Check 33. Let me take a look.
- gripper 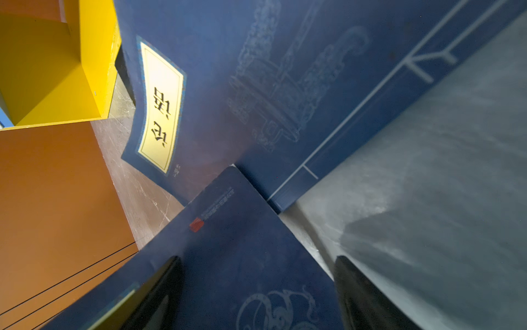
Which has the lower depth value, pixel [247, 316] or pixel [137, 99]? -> pixel [247, 316]
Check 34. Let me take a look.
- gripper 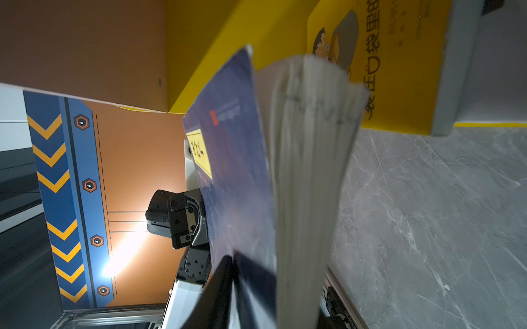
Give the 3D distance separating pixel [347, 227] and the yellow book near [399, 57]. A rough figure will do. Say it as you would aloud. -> four hundred thirty-nine millimetres
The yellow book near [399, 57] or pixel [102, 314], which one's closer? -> the yellow book near [399, 57]
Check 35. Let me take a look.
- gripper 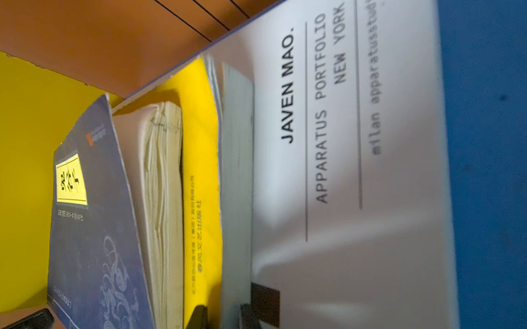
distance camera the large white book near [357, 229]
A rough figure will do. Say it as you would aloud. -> eighty-one millimetres
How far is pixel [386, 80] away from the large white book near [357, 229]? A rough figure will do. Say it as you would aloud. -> forty-three millimetres
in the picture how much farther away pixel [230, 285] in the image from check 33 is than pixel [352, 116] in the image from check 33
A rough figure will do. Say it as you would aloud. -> twenty-six millimetres
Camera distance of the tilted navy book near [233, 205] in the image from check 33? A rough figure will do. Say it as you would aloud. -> one hundred three millimetres
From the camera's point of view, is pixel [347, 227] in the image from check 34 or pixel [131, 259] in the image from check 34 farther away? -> pixel [131, 259] in the image from check 34
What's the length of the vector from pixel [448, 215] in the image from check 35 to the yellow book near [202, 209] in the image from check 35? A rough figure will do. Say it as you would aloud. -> seventy-four millimetres
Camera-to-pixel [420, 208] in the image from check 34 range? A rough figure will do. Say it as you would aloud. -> two hundred ninety-one millimetres
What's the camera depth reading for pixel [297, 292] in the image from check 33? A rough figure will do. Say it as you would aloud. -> ninety millimetres
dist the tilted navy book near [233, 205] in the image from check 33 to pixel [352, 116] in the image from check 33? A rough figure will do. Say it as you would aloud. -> seventy-one millimetres
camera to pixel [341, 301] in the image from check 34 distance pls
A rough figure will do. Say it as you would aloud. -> four hundred ninety-one millimetres
